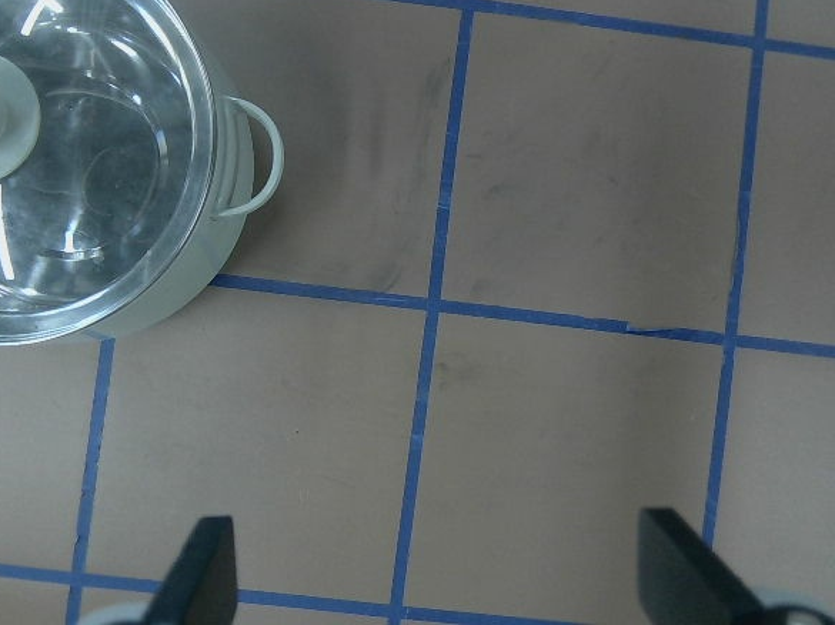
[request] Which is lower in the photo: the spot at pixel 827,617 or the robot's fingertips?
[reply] The spot at pixel 827,617
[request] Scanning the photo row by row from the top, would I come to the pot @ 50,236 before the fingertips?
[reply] Yep
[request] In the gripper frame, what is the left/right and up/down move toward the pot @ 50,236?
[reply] 0.208 m left / 0.064 m up
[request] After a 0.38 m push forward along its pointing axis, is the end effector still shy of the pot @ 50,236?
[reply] Nope
